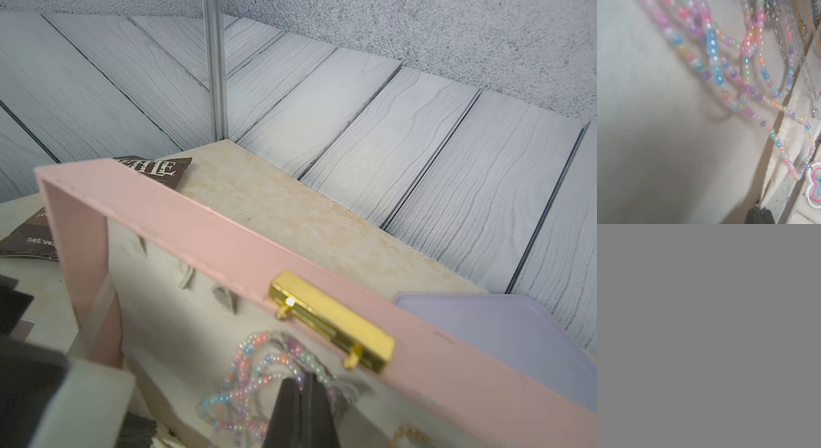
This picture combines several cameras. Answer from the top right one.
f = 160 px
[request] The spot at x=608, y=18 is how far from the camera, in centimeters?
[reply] 4.6 centimeters
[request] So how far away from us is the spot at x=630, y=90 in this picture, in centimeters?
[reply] 5.1 centimeters
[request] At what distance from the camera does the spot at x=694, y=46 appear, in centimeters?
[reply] 5.8 centimeters
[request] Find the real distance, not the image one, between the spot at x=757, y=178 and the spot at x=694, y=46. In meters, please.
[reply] 0.086 meters
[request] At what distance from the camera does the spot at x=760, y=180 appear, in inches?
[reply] 4.1 inches
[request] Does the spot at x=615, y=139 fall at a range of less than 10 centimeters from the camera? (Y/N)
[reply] Y
